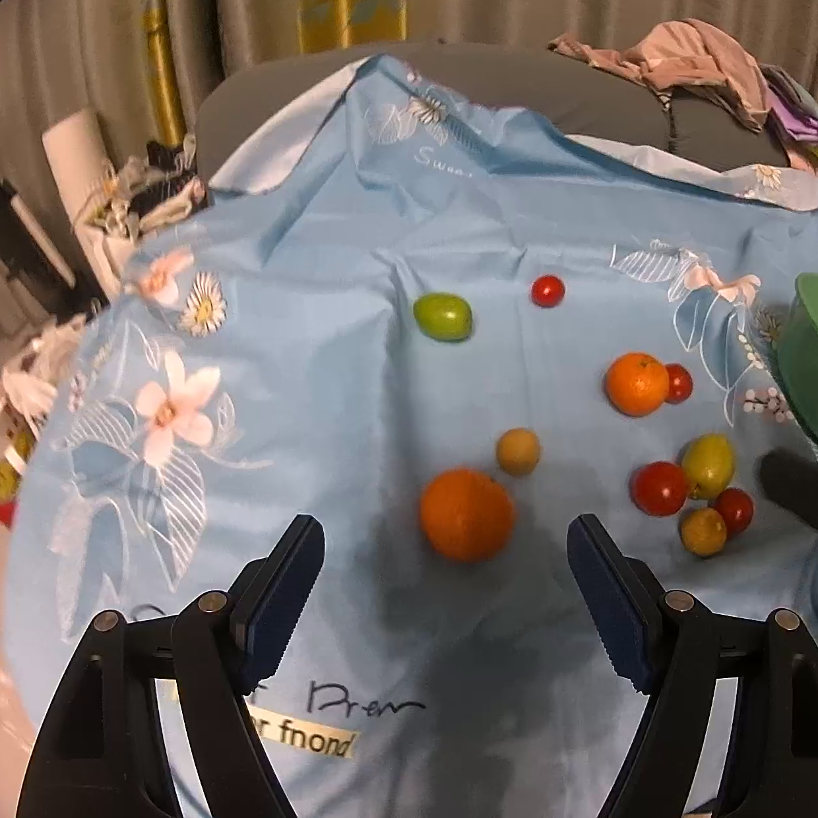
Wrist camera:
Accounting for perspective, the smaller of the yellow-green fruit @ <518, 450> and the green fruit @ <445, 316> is the yellow-green fruit.
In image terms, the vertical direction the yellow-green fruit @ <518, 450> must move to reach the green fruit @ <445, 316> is up.
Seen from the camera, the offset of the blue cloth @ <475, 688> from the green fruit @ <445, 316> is 0.014 m right, 0.186 m down and 0.124 m back.
